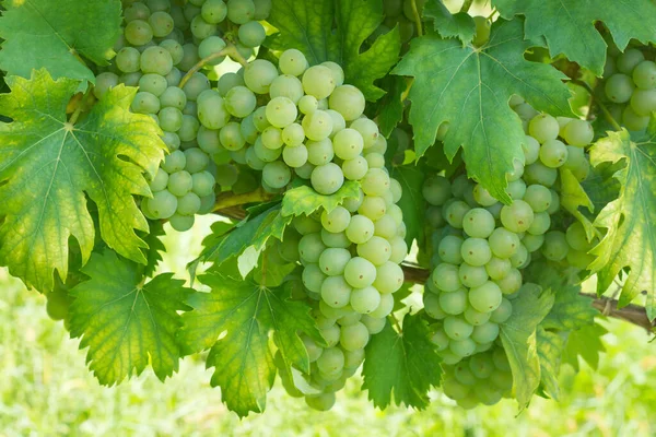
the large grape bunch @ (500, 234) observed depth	0.596 m
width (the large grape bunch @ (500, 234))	0.095 m
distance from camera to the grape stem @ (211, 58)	0.562 m
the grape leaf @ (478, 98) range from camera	0.562 m
